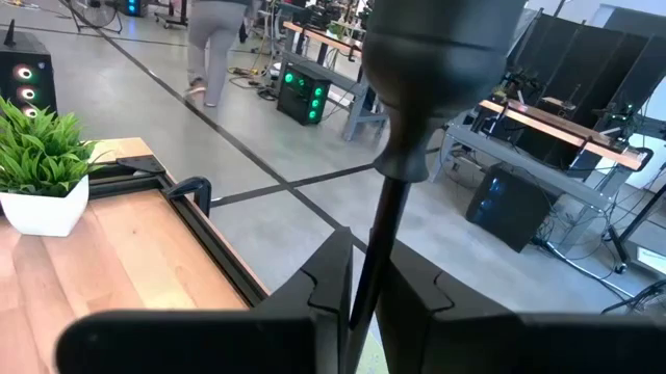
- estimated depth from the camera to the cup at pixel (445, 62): 7cm
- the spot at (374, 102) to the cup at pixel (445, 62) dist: 366cm
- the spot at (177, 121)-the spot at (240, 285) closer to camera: The spot at (240, 285)
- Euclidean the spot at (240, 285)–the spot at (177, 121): 269cm
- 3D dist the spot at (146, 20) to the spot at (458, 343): 664cm
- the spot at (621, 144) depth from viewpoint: 229cm
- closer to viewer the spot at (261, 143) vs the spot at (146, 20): The spot at (261, 143)
